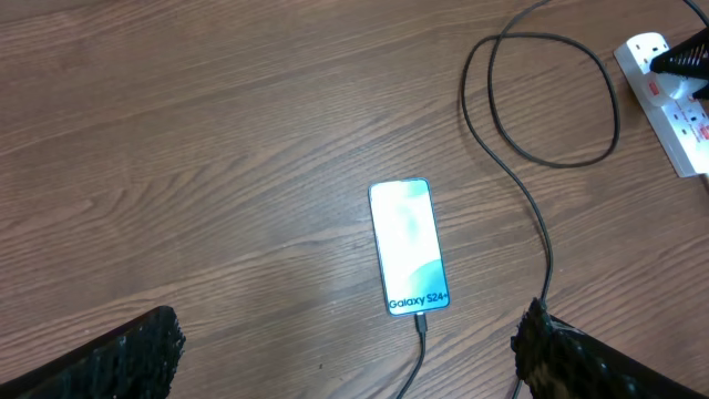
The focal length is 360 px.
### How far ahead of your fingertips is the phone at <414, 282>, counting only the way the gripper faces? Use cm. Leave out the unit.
27.0

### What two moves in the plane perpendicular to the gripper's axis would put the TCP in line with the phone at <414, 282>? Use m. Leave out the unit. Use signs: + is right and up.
+0.070, -0.203

